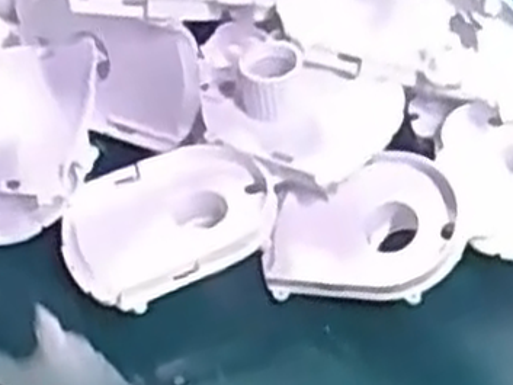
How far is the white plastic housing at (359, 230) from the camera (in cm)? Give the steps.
Edges: (265, 249), (464, 248)
Actual size ≈ 8.4 cm
Size in pixels = √((464 − 265)² + (249 − 248)²) = 199 px
Focal length ≈ 1120 px
Distance = focal length × actual size / size in pixels = 1120 × 8.4 / 199 = 47.3 cm
